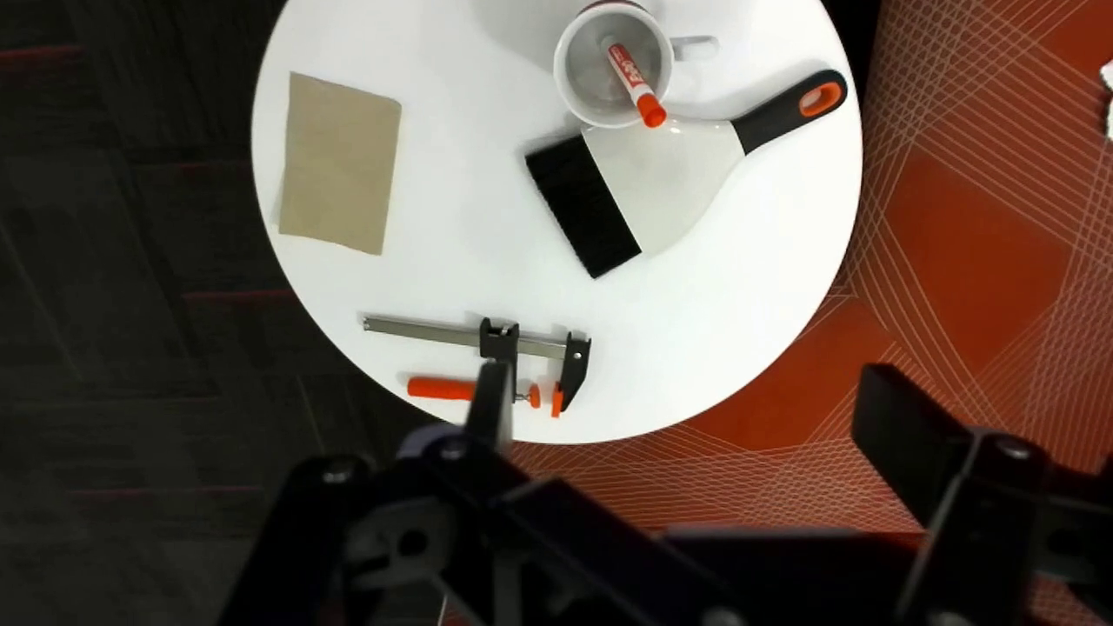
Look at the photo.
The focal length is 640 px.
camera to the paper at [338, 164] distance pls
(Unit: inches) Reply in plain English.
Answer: The paper at [338, 164] lies at roughly 24.5 inches from the camera.
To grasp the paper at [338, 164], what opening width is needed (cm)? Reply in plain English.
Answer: The span of the paper at [338, 164] from edge to edge is 10.4 centimeters.
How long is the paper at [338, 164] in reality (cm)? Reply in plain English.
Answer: Taking its longest dimension, the paper at [338, 164] measures about 15.6 centimeters.
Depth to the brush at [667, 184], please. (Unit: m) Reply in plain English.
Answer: The camera is separated from the brush at [667, 184] by 0.605 meters.
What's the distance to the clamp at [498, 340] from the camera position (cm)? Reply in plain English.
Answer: From where the picture was taken, the clamp at [498, 340] is about 69.6 centimeters away.
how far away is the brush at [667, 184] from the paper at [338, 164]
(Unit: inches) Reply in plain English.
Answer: The estimated distance from the brush at [667, 184] to the paper at [338, 164] is 12.6 inches.
